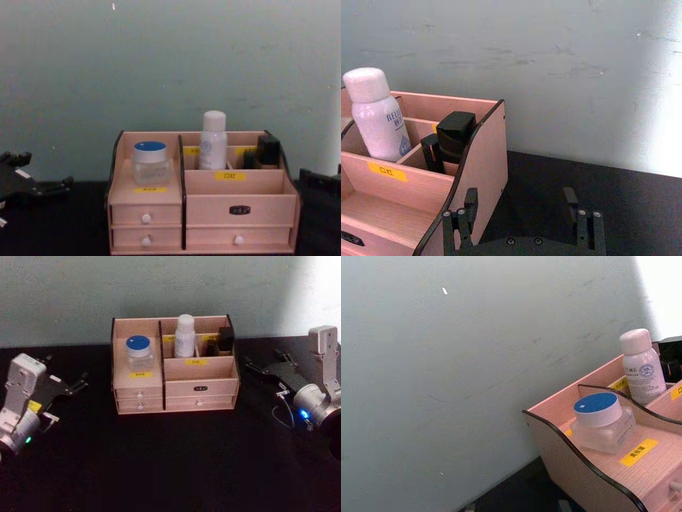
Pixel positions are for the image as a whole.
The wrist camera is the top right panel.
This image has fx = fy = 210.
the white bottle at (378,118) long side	4.0 in
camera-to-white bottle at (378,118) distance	8.3 in
